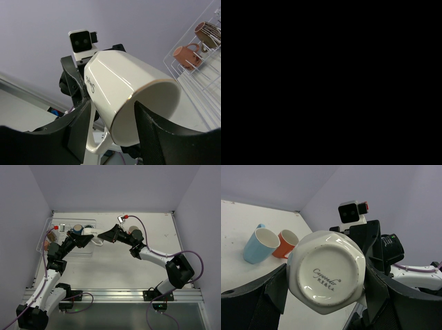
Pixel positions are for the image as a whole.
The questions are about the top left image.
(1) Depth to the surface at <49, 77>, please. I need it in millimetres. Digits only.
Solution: 703
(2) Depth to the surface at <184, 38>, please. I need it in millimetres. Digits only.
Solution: 586
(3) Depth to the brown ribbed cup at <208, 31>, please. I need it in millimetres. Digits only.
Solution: 442
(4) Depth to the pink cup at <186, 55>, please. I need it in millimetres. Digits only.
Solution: 490
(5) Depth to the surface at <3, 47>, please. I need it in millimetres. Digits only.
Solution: 638
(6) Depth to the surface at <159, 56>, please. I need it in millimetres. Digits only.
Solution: 631
